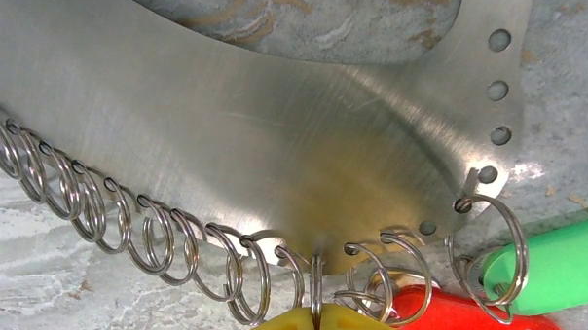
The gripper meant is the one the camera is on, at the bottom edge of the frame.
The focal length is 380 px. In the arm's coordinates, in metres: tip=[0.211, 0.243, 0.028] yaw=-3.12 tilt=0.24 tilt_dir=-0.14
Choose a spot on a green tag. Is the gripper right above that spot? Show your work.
Green tag: pixel (576, 260)
Where the gripper would land: (329, 287)
Gap right in the image ≈ 0.058 m
Gap up in the image ≈ 0.018 m
Image right, in the arm's axes = (cos(yaw), sin(yaw)) = (cos(-3.12), sin(-3.12)) = (-1.000, -0.022)
Image up, in the arm's axes = (-sin(yaw), cos(yaw)) = (0.022, -1.000)
Move = gap right · image right + gap up · image up = 0.058 · (-1.000, -0.022) + 0.018 · (0.022, -1.000) = (-0.058, -0.019) m
New position = tip + move = (0.211, 0.243) + (-0.058, -0.019) = (0.153, 0.224) m
Distance to move = √((-0.058)² + (-0.019)²) = 0.061 m
Lined up (within 0.02 m)? 0.061 ≥ 0.02, so no
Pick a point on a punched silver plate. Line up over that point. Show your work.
Punched silver plate: pixel (327, 156)
Where the gripper would land: (329, 287)
Gap right in the image ≈ 0.000 m
Gap up in the image ≈ 0.039 m
Image right, in the arm's axes = (cos(yaw), sin(yaw)) = (cos(-3.12), sin(-3.12)) = (-1.000, -0.022)
Image up, in the arm's axes = (-sin(yaw), cos(yaw)) = (0.022, -1.000)
Move = gap right · image right + gap up · image up = 0.000 · (-1.000, -0.022) + 0.039 · (0.022, -1.000) = (0.001, -0.039) m
New position = tip + move = (0.211, 0.243) + (0.001, -0.039) = (0.212, 0.204) m
Distance to move = √(0.001² + (-0.039)²) = 0.039 m
Lined up already (within 0.02 m)? 0.039 ≥ 0.02, so no
